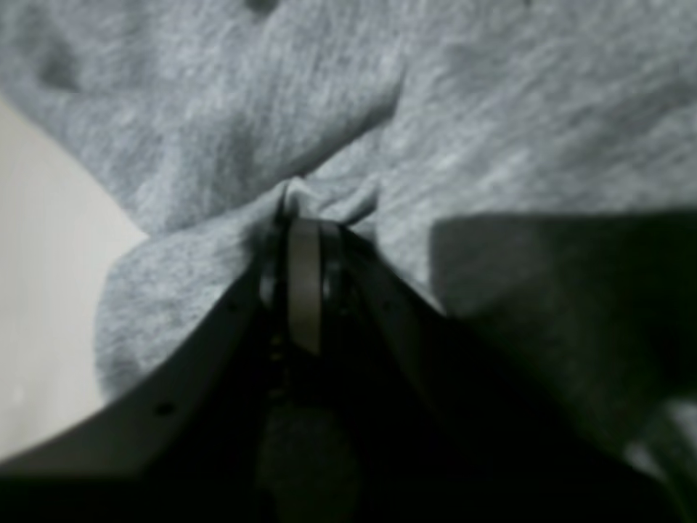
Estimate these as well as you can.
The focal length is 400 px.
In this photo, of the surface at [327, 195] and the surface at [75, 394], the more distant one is the surface at [75, 394].
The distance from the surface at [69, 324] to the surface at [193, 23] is 134 millimeters.
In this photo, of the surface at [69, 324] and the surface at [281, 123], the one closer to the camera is the surface at [281, 123].
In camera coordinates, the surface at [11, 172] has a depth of 158 millimeters.
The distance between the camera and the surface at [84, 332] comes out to 161 millimeters.
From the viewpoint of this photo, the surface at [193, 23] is 125 millimeters away.
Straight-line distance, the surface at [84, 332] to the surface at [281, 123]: 127 millimeters.
